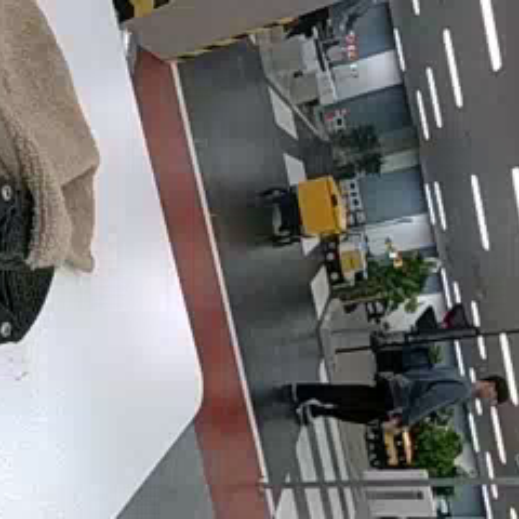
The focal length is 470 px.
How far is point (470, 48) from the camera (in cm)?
660.6
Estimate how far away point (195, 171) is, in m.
3.154
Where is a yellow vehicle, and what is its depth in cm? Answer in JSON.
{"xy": [310, 210], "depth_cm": 468.6}
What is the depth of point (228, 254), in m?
3.470
